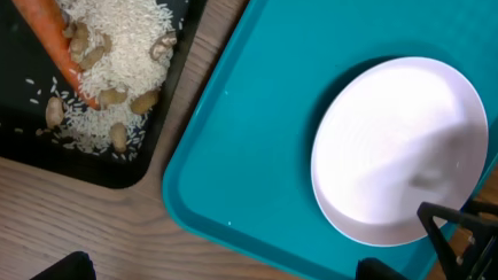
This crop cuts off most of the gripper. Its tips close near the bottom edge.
[INFO] L/R of the plate at 399,150 w.r.t. gripper: right
[INFO] the teal tray at 473,0 lateral offset relative to the gripper: 23.5 cm to the right
[INFO] the teal tray at 473,0 vert. offset from the gripper's centerline, wrist cam: 3.6 cm up
[INFO] the plate at 399,150 offset from the gripper tips along pointing direction: 25.7 cm
